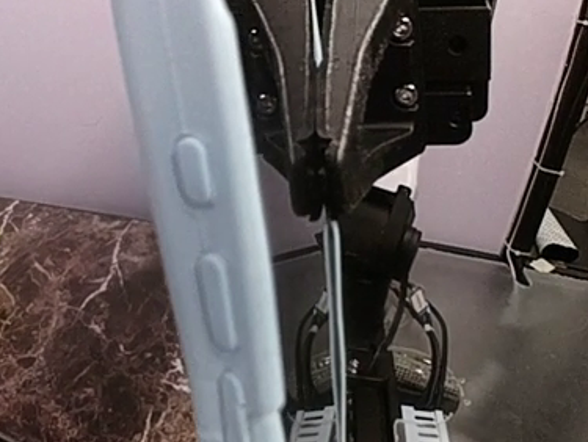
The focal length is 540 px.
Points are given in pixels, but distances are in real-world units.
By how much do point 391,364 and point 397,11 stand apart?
1.354 feet

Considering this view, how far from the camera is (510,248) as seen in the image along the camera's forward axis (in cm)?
73.3

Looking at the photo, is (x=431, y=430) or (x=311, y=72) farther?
(x=431, y=430)

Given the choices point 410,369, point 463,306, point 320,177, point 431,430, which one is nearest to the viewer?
point 320,177

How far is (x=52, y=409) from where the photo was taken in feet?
1.236

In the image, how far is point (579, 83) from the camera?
2.002 feet

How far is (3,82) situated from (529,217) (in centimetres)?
77.1

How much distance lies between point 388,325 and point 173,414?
0.235m

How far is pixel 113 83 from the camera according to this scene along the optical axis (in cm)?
68.0

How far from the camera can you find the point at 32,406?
37.3 centimetres

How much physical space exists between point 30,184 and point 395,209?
0.568m

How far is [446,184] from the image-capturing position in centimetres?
71.3

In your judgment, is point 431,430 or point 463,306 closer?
point 431,430

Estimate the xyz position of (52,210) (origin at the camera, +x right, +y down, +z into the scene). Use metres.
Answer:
(-0.319, -0.018, 0.665)

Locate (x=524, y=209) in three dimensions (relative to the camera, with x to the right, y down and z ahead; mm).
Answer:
(320, -21, 705)

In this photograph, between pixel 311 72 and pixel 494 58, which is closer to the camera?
pixel 311 72

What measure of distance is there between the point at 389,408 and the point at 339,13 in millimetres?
389

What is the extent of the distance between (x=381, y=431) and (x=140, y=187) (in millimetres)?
489

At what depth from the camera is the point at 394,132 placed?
0.156 m

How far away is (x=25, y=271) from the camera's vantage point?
0.534 metres

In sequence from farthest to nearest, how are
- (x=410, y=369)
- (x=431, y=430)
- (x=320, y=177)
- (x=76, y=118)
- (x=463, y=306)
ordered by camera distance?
(x=76, y=118)
(x=463, y=306)
(x=410, y=369)
(x=431, y=430)
(x=320, y=177)

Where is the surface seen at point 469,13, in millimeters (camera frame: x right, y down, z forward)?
(54, -66, 155)

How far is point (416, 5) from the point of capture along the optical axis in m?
0.144
